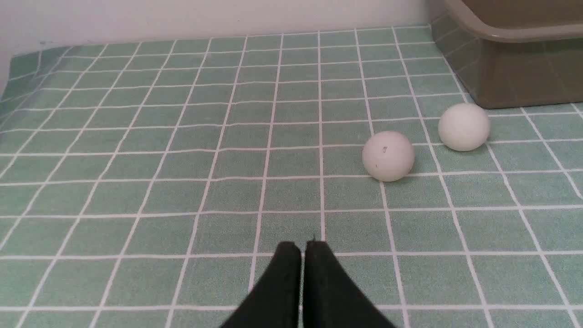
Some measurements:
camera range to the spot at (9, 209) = 31 cm.
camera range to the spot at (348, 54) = 48 cm.
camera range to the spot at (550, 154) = 34 cm.
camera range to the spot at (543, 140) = 35 cm.
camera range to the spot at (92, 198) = 32 cm.
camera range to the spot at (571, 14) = 51 cm.
